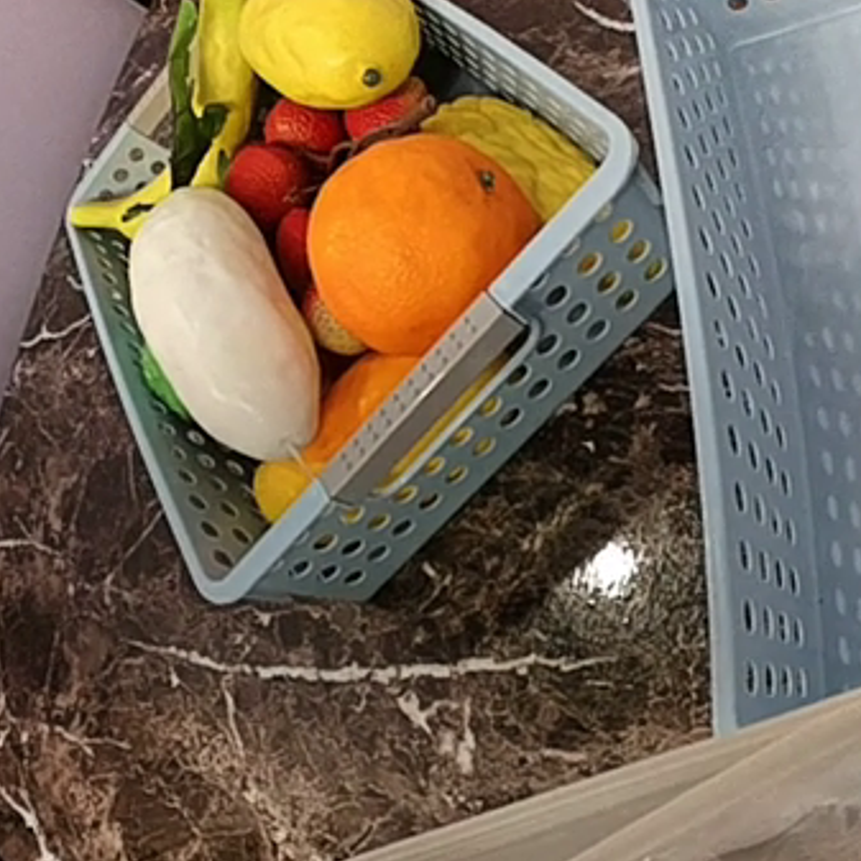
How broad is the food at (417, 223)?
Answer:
0.07 meters.
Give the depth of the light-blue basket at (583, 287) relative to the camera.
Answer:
0.28 meters.
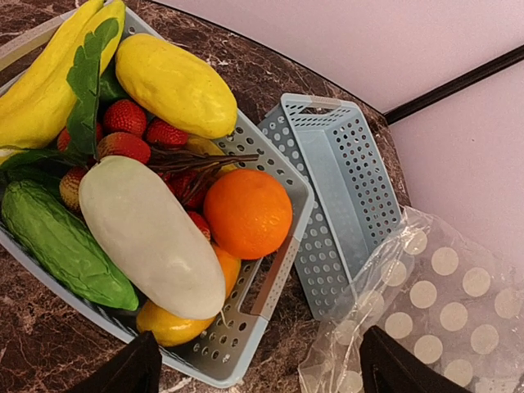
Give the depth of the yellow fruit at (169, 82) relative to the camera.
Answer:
0.18 meters.
